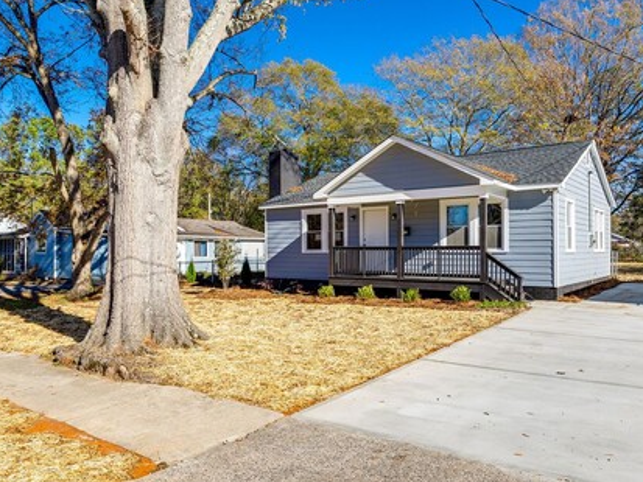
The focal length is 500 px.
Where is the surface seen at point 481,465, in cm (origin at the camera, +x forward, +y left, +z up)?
(341, -109, -154)

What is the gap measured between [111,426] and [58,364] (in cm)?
282

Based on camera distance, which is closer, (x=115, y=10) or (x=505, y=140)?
(x=115, y=10)

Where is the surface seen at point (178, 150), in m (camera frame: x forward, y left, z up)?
(7.45, 2.14, 1.36)

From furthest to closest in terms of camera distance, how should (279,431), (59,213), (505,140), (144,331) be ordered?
(505,140) → (59,213) → (144,331) → (279,431)

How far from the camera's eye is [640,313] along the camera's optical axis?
10496 millimetres

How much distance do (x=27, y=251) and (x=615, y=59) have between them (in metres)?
33.3

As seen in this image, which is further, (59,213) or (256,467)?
(59,213)

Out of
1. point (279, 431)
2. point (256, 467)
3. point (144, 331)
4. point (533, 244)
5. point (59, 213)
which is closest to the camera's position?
point (256, 467)

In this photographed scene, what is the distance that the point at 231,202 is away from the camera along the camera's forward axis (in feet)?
136

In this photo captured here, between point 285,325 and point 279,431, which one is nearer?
point 279,431

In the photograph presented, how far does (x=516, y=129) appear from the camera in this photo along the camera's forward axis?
1120 inches

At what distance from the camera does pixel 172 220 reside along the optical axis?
7.38m

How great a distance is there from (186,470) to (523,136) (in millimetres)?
28902

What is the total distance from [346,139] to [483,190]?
20.3 metres

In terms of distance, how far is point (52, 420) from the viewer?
4355 mm

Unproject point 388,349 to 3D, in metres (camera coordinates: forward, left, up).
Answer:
(7.31, -0.98, -1.59)

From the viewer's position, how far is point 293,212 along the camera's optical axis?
17596 mm

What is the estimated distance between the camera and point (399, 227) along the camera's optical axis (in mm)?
13513

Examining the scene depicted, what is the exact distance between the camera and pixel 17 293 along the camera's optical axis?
1822 cm

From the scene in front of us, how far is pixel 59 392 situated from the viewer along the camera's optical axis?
17.1 feet

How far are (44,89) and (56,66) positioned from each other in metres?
0.85

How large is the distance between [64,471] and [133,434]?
2.36ft
